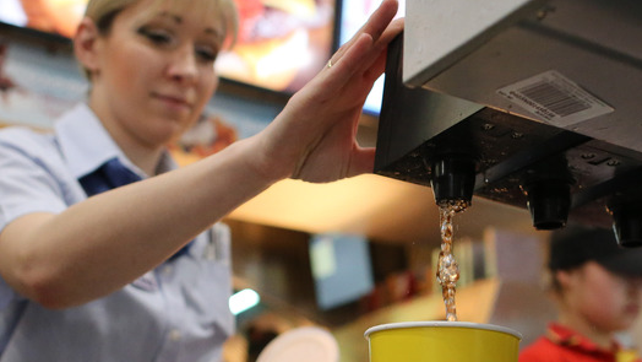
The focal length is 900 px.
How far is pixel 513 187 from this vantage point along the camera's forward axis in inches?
25.2

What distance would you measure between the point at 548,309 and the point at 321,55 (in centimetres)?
130

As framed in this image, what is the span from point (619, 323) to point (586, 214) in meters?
1.42

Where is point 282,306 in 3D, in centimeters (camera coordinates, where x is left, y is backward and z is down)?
(13, -310, 43)

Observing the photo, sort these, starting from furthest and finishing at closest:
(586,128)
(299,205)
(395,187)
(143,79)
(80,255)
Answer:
(299,205)
(395,187)
(143,79)
(80,255)
(586,128)

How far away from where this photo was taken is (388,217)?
2896 mm

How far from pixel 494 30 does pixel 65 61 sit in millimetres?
2370

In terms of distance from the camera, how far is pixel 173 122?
1.11 meters

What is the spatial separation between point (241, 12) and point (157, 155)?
5.45 ft

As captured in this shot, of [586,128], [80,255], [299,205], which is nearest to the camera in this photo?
[586,128]

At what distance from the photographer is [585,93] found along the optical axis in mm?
479

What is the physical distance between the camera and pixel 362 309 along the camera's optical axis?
3.27 m

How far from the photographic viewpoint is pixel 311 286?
11.0 feet

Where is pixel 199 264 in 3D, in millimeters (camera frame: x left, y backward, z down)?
(146, -1098, 101)

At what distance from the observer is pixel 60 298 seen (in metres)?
0.83

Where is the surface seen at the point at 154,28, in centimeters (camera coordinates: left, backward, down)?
(20, -110, -18)

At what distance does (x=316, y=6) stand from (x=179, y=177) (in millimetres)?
2150

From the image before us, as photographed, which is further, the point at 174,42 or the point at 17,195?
the point at 174,42

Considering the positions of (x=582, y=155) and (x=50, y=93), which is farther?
(x=50, y=93)

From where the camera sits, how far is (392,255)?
332cm

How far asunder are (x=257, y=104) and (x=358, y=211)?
1.53 feet

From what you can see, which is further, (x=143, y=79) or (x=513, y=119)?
(x=143, y=79)

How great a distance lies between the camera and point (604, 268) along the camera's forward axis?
6.59 ft
